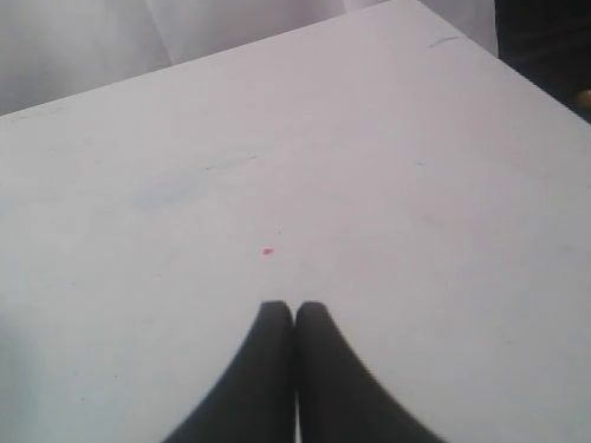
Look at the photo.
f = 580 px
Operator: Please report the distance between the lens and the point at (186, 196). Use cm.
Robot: 43.6 cm, roughly.
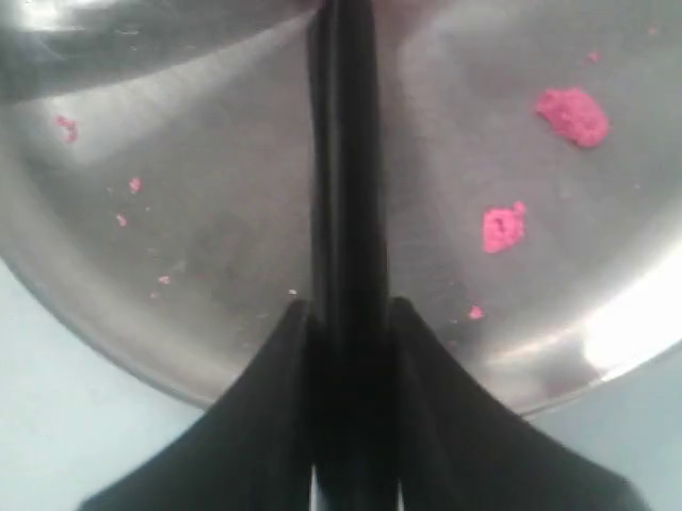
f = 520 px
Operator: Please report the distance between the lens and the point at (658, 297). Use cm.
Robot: 14.6 cm, roughly.
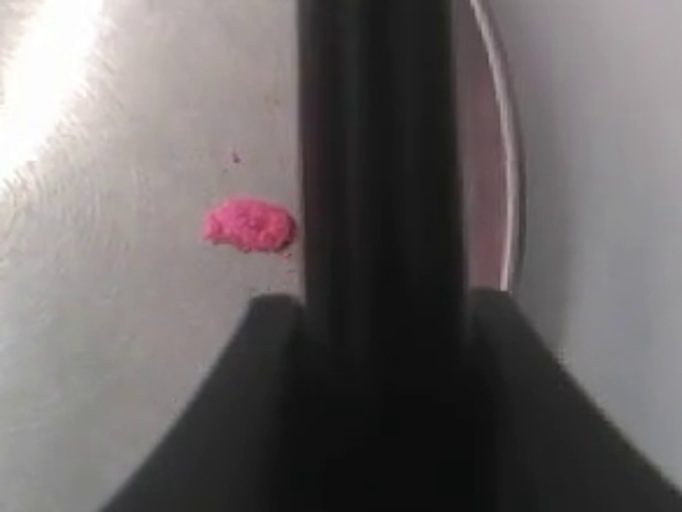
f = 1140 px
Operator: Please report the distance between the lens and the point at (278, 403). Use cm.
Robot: 10.0 cm, roughly.
